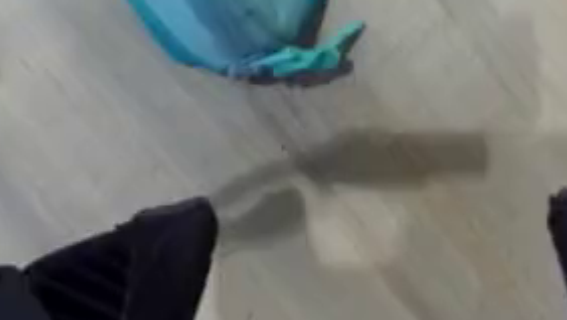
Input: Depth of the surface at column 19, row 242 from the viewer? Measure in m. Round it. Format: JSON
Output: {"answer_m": 0.33}
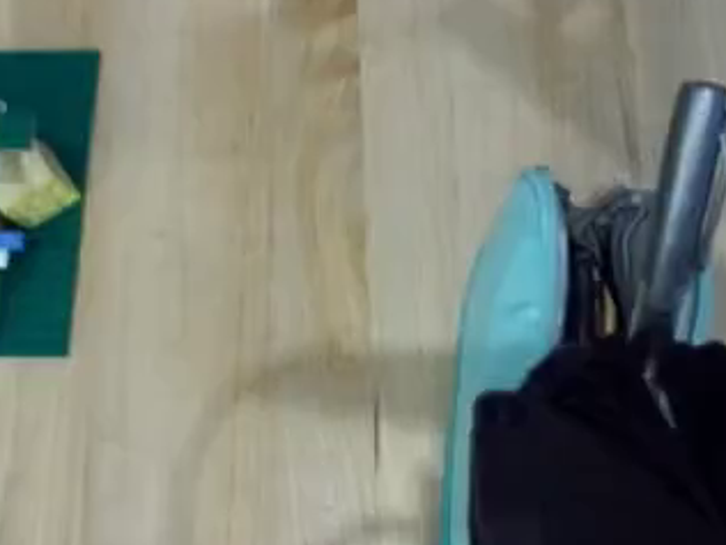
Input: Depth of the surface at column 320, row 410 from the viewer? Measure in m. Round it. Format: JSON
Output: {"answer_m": 0.40}
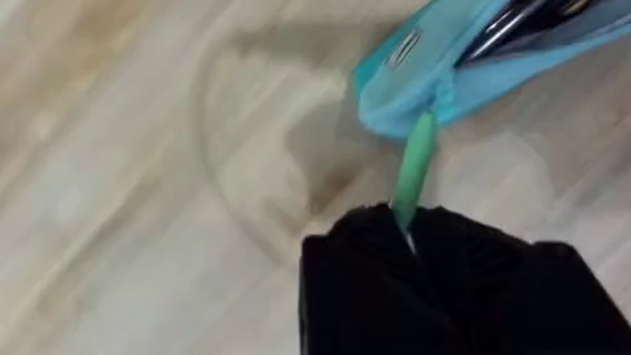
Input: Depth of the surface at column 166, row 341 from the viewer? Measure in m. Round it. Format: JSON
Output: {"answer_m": 0.46}
